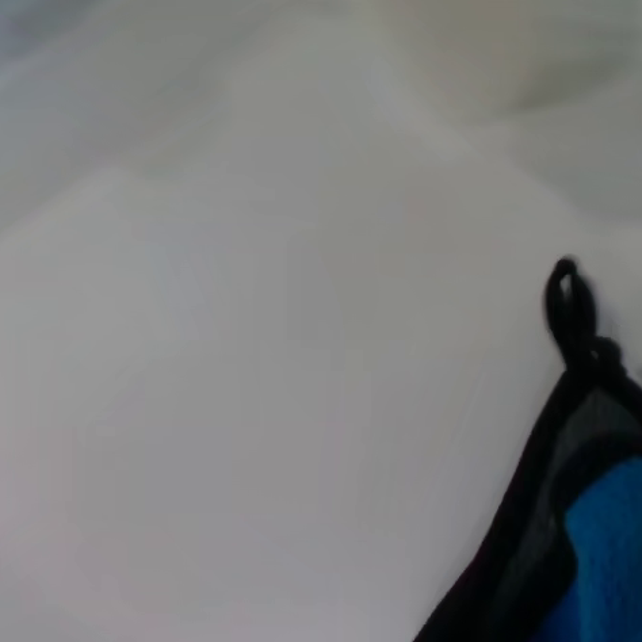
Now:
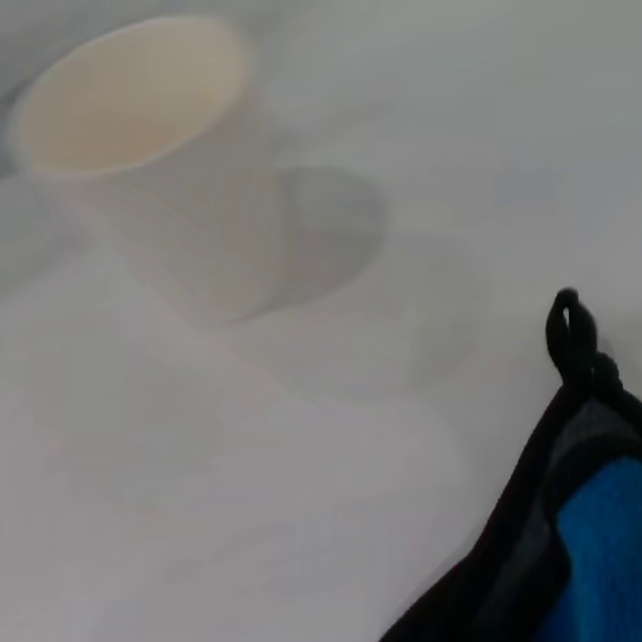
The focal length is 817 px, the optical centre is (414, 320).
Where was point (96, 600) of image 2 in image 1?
[345, 373]
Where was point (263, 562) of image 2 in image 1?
[499, 362]
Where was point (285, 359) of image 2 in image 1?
[520, 165]
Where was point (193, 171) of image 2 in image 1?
out of view
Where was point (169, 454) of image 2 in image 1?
[406, 247]
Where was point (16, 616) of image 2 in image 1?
[273, 377]
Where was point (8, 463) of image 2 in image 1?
[252, 236]
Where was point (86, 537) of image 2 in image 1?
[331, 314]
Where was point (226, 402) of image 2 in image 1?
[460, 203]
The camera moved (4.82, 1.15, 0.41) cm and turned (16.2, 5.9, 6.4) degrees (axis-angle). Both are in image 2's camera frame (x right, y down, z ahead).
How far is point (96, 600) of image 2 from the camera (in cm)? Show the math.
In image 1: (345, 373)
Lens distortion: small
Without the rotation = (345, 373) rotated by (-16.2, -5.9, -6.4) degrees = (272, 631)
Shift in x = 272 - 96 = 176 px
Pixels from centre = 272 - 414 = -142 px
Depth = (focal length × move right - pixels from centre × move ahead) / shift = (817 × 4.82 - (-142) × 0.41) / 176 = (3937.94 - (-58.22)) / 176 = 3996.16 / 176 = 22.7 cm
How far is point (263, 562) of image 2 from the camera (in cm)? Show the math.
In image 1: (499, 362)
Lens distortion: small
Without the rotation = (499, 362) rotated by (-16.2, -5.9, -6.4) degrees = (434, 597)
Shift in x = 434 - 263 = 171 px
Pixels from centre = 434 - 414 = 20 px
Depth = (focal length × move right - pixels from centre × move ahead) / shift = (817 × 4.82 - 20 × 0.41) / 171 = (3937.94 - 8.2) / 171 = 3929.74 / 171 = 23.0 cm
